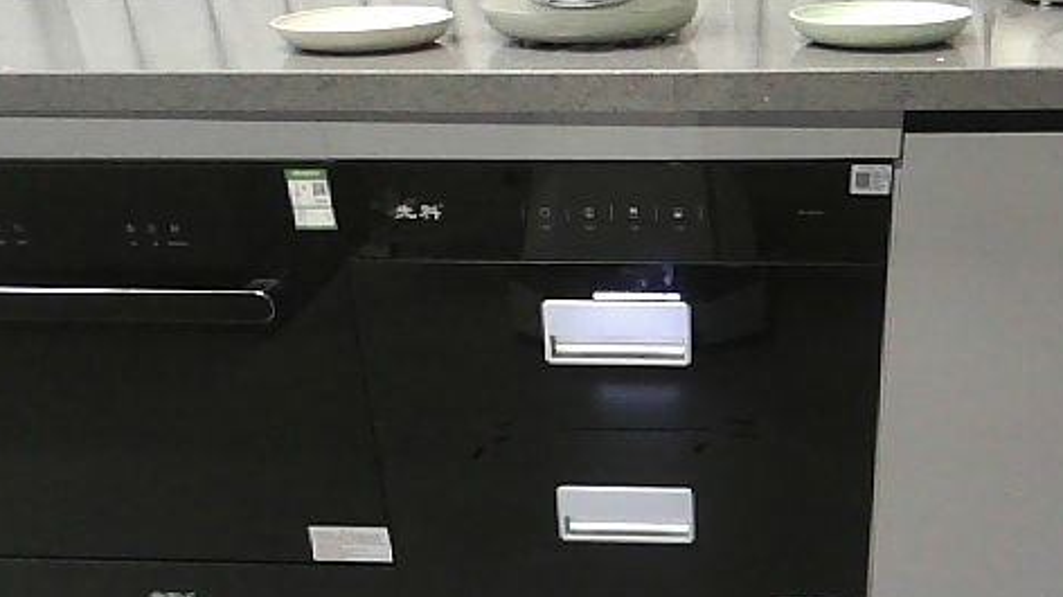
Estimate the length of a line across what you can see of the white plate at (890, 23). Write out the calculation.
Physical size ≈ 17.7 cm
Opposite edges: (793, 23), (965, 23)
Size in pixels = 965 - 793 = 172 px
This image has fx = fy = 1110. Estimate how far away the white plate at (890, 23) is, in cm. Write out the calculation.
Distance from the camera = focal length · physical size / size in pixels = 1110 · 17.7 / 172 = 114.2 cm
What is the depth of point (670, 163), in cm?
114.0
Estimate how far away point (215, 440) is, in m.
1.324
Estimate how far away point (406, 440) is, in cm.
131.2
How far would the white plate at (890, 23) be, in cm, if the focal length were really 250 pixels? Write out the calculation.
Distance from the camera = focal length · physical size / size in pixels = 250 · 17.7 / 172 = 25.7 cm
